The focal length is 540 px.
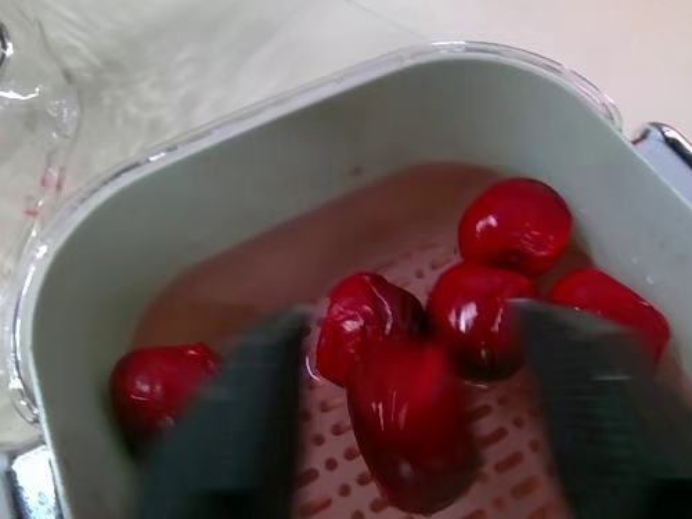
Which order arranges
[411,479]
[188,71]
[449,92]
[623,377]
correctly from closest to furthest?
[623,377] < [411,479] < [449,92] < [188,71]

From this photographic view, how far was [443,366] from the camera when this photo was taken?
11.0 centimetres

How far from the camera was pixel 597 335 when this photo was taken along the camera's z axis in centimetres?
8.0

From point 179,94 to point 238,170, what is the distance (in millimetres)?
144

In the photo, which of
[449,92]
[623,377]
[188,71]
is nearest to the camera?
[623,377]

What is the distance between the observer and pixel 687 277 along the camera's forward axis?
0.395 ft

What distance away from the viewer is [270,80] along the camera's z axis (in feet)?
0.851

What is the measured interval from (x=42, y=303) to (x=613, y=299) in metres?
0.123

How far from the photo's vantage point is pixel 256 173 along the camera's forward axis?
135 millimetres

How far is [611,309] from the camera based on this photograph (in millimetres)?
122

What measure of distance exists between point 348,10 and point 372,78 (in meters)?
0.174

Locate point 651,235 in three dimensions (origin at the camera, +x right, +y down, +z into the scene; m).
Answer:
(0.072, -0.006, 0.126)

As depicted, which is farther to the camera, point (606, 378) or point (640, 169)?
point (640, 169)

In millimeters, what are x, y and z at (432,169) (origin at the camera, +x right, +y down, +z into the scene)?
(25, -26, 159)

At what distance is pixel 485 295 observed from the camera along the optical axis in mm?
122

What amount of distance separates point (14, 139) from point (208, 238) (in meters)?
0.165

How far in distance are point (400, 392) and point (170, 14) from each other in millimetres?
257

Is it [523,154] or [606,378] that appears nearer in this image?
[606,378]

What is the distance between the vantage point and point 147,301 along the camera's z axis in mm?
144

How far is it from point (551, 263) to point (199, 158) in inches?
3.49

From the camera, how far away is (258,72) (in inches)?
10.32

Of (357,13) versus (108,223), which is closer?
(108,223)

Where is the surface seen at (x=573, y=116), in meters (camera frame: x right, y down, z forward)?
(0.056, -0.035, 0.133)
